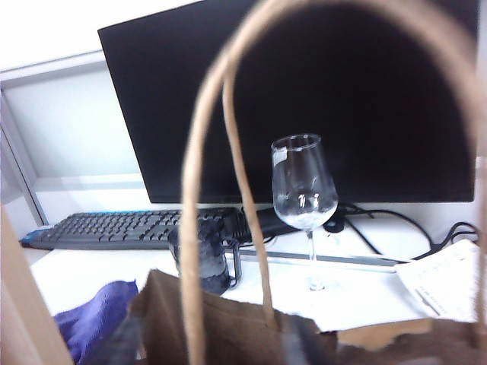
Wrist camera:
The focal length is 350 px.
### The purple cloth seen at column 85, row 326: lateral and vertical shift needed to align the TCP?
20.9 cm left and 32.0 cm down, roughly.

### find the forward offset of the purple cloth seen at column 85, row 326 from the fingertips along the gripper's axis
22.3 cm more.

